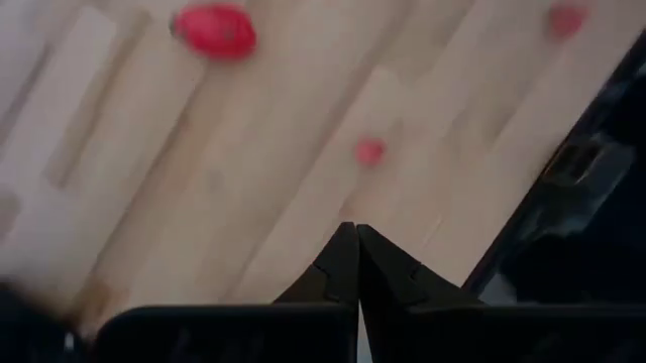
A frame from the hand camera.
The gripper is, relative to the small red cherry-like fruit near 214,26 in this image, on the right.
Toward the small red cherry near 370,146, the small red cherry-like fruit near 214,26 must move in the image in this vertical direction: down.
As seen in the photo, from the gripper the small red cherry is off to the right.
